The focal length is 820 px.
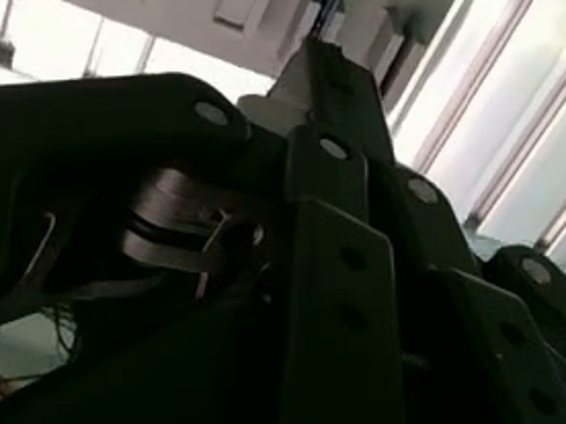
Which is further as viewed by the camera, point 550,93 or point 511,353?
point 550,93

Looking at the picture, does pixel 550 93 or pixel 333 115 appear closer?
pixel 333 115

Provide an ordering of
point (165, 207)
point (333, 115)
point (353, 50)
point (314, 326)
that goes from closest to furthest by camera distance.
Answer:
point (314, 326)
point (165, 207)
point (333, 115)
point (353, 50)

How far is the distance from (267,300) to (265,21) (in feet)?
0.847

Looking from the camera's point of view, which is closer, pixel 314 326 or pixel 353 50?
pixel 314 326

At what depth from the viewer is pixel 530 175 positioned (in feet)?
1.291

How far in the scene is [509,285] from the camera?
12.3 centimetres

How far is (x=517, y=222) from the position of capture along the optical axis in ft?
1.346

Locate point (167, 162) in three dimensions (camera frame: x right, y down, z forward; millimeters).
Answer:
(-15, -7, 107)

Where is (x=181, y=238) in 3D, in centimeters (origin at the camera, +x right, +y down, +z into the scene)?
(-1.4, 0.4, 11.3)

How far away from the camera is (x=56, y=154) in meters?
0.094

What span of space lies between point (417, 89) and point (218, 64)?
0.296ft

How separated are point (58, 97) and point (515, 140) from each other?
1.026ft

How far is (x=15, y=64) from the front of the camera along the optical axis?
0.361 metres

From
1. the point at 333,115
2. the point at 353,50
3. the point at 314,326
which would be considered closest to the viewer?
the point at 314,326

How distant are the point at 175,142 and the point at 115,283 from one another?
0.068ft

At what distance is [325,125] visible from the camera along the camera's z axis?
0.424 ft

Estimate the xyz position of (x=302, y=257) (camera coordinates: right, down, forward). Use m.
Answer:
(0.002, 0.005, 0.093)

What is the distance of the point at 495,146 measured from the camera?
0.384 meters

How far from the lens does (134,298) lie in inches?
4.35

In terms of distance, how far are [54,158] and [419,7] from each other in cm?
26.7

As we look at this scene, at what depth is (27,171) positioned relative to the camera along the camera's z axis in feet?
0.295

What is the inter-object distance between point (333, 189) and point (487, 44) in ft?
0.857
